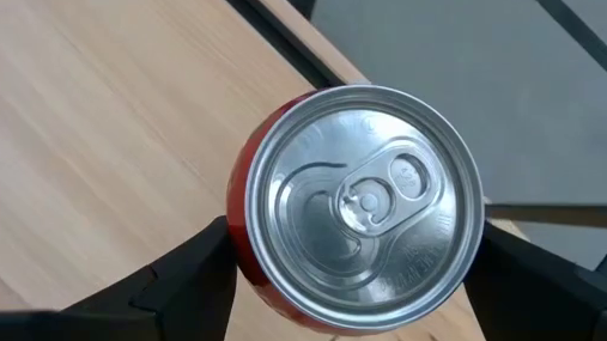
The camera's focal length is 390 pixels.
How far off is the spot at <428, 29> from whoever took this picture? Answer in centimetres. 117.9cm
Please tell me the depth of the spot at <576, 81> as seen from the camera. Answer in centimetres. 122.1cm
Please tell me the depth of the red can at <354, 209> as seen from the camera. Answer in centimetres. 8.8cm
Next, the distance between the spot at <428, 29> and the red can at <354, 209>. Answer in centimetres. 123.7cm
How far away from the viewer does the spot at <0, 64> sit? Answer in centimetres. 22.3cm
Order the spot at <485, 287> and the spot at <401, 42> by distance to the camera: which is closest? The spot at <485, 287>
